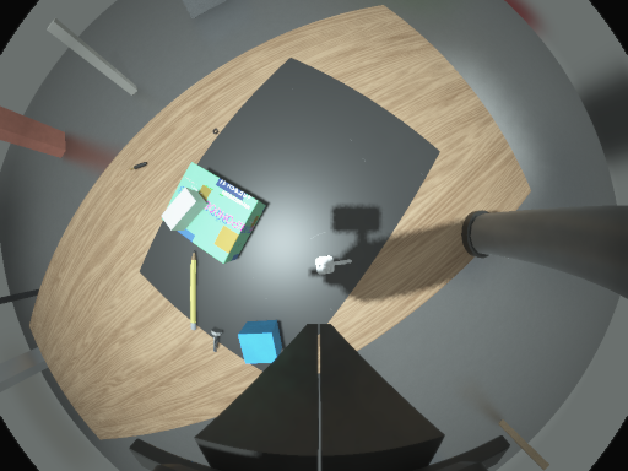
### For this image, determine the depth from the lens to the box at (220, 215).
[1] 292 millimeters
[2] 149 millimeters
[1] 292 millimeters

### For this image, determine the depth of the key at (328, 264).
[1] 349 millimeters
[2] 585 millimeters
[1] 349 millimeters

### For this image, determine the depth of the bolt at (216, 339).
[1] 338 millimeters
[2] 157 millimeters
[1] 338 millimeters

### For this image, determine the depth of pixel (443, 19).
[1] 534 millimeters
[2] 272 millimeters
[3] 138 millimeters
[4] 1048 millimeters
[4] 1048 millimeters

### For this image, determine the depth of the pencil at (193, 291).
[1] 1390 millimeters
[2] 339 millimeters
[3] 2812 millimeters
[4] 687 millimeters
[2] 339 millimeters

